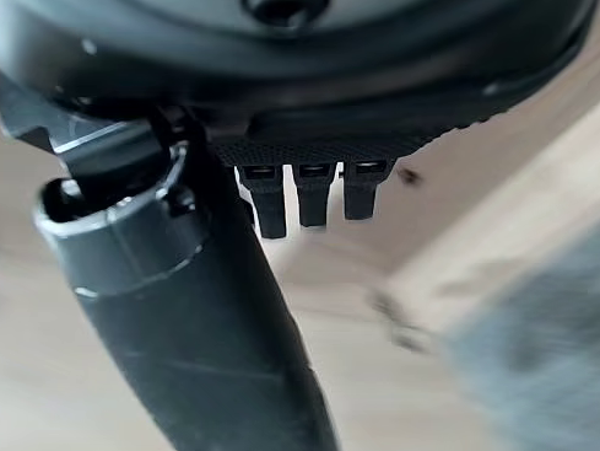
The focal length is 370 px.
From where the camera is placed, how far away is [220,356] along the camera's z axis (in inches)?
2.52

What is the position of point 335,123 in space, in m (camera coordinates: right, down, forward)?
(0.006, -0.017, 0.064)

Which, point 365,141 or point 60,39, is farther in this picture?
point 365,141

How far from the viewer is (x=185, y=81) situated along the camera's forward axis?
52mm

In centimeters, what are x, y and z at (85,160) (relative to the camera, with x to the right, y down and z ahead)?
(-3.3, -1.0, 5.6)

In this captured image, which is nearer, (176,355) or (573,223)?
(176,355)

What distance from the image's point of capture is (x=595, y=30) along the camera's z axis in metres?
0.536

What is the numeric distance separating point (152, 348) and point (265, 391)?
0.90 inches

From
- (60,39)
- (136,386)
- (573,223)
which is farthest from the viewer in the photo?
(573,223)

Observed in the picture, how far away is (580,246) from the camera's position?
534 mm

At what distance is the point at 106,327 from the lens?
61 mm

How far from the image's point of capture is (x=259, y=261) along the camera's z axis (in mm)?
69

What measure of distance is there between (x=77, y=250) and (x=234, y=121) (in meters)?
0.032

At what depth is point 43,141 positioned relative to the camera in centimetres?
5.8

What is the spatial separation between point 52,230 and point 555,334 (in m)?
0.646

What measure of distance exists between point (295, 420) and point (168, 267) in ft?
0.139

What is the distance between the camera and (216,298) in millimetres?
61

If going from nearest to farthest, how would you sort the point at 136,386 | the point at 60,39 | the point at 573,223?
the point at 60,39
the point at 136,386
the point at 573,223

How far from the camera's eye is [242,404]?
6.9 cm

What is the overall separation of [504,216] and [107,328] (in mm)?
607

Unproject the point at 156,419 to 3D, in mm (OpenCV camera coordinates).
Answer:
(-28, 38, 69)

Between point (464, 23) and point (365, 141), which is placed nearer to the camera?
point (464, 23)

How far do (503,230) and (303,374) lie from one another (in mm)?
574
